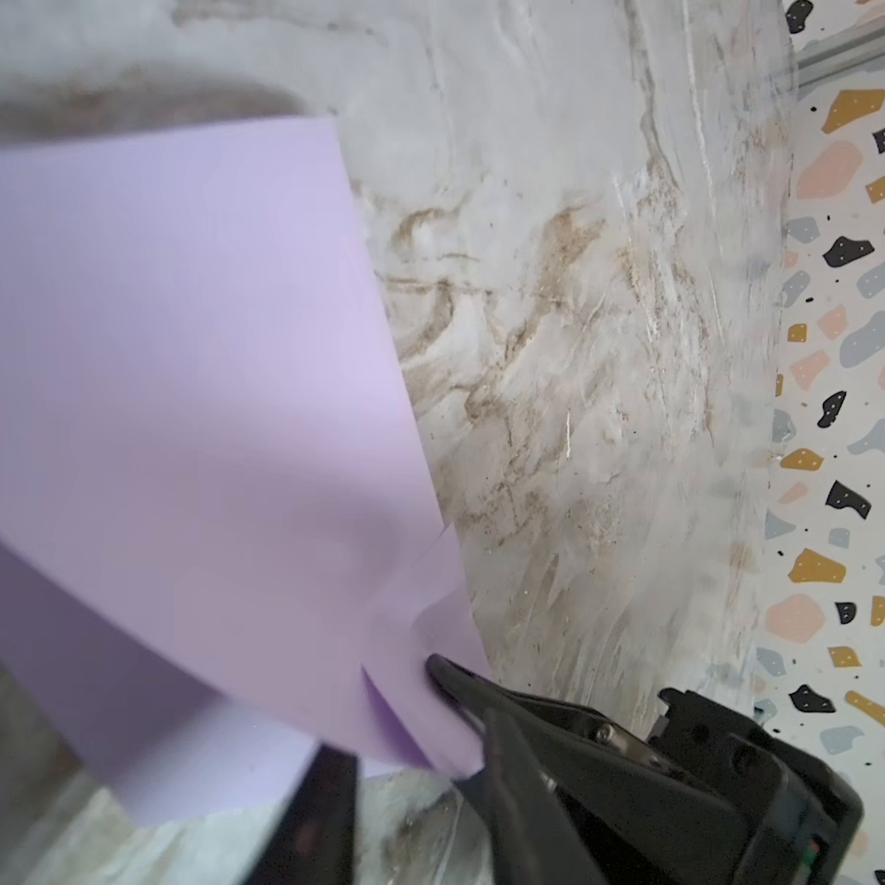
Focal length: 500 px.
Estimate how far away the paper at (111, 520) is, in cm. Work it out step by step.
Real size ~ 11.4 cm
Edge pixels: (50, 145), (160, 819)
Apparent size = sqrt((160 - 50)**2 + (819 - 145)**2) = 683 px
Depth = focal length * real size / apparent size = 500 * 11.4 / 683 = 8.3 cm
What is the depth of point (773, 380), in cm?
54.8
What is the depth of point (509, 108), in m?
0.168
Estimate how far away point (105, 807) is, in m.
0.092
